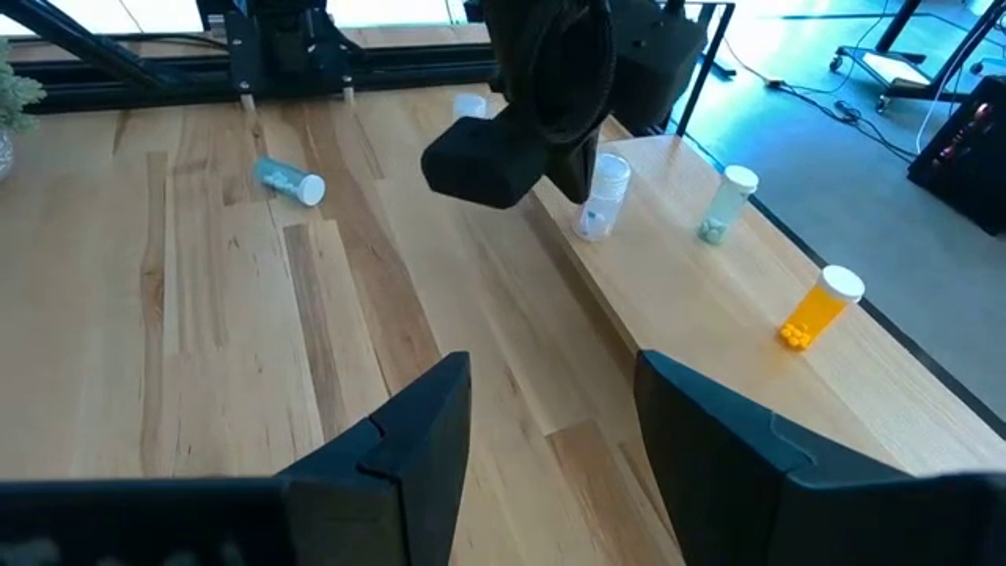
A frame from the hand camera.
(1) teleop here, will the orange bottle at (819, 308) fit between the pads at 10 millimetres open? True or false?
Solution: false
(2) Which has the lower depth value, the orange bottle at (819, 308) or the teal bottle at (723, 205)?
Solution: the orange bottle
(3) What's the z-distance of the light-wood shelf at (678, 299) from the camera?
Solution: 378 millimetres
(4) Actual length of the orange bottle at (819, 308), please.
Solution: 67 millimetres
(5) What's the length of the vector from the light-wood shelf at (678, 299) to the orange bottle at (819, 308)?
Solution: 91 millimetres
